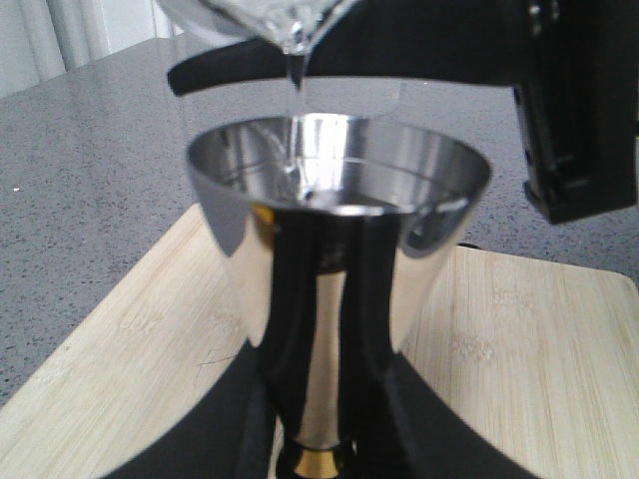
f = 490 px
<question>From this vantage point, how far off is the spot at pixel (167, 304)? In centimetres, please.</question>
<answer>25.6 cm</answer>
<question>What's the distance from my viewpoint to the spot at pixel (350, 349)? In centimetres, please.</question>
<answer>8.0 cm</answer>
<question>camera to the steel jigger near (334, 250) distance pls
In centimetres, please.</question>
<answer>6.5 cm</answer>
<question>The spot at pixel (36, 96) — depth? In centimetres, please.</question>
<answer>55.2 cm</answer>
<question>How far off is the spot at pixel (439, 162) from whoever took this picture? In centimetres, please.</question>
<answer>11.0 cm</answer>
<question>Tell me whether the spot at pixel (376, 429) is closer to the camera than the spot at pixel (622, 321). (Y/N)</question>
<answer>Y</answer>
